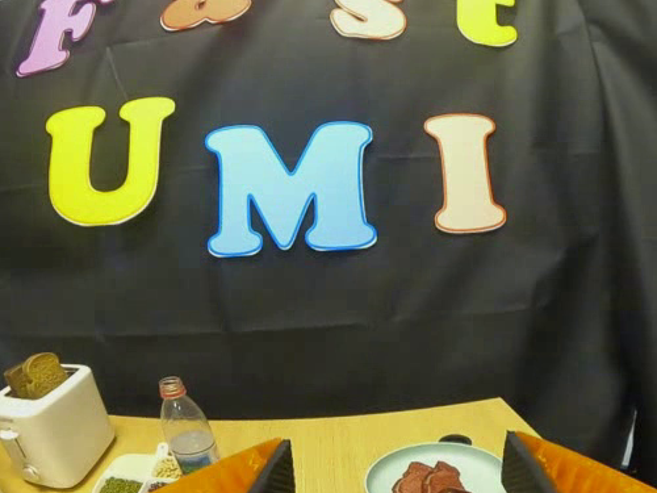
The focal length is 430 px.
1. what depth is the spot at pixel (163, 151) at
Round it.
86 cm
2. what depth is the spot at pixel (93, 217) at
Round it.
84 cm
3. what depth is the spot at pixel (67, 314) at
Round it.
84 cm
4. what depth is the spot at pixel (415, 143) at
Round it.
88 cm
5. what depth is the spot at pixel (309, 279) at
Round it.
86 cm
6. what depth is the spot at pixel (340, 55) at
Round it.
89 cm
